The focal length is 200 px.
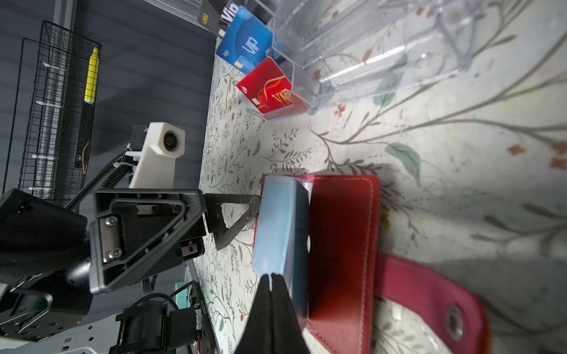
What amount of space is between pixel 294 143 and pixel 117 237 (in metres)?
0.161

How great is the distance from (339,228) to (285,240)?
52mm

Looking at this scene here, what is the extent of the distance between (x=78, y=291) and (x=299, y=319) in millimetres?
243

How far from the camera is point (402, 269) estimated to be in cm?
10.1

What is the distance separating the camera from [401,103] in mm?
114

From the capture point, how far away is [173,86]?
64.4 centimetres

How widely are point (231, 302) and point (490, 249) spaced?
1.031ft

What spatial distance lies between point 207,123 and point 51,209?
48.8 cm

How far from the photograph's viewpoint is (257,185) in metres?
0.269

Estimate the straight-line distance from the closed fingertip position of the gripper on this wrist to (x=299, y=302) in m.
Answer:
0.064

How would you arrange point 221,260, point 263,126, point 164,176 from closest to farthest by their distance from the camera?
point 164,176, point 263,126, point 221,260

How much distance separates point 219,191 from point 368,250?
36.2cm

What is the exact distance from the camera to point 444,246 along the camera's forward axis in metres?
0.090

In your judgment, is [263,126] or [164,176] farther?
[263,126]

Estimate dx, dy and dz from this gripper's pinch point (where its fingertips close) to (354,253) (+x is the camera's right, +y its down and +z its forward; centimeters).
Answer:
(5.0, -0.5, 2.5)

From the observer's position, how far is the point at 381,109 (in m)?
0.124

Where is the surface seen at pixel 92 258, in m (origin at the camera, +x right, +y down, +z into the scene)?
(-0.119, 0.053, 0.131)

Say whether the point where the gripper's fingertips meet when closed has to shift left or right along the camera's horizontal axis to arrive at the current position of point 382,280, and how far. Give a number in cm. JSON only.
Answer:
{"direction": "right", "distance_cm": 6.1}

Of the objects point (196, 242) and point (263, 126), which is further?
point (263, 126)

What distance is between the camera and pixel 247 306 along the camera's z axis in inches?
10.07

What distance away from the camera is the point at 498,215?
0.077 m

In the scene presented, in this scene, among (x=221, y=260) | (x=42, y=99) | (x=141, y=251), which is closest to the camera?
(x=141, y=251)

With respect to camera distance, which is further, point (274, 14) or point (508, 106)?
point (274, 14)

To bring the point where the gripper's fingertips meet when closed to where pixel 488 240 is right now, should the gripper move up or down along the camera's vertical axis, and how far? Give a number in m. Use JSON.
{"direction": "up", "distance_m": 0.025}

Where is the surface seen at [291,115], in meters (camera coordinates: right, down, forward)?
(0.020, -0.058, 0.213)

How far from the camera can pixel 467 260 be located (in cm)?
8.3

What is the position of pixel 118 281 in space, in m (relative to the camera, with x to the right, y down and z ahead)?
(-0.098, 0.065, 0.126)
